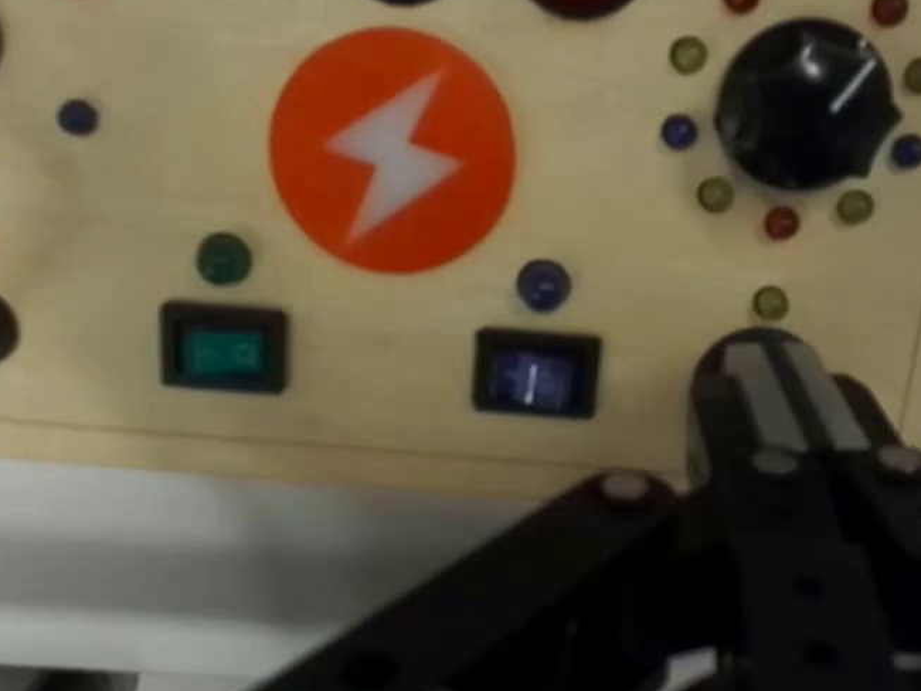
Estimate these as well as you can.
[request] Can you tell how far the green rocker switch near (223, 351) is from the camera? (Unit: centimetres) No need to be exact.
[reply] The camera is 17 centimetres from the green rocker switch near (223, 351).
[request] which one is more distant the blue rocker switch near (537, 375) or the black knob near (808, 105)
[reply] Probably the blue rocker switch.
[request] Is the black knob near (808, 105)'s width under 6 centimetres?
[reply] Yes
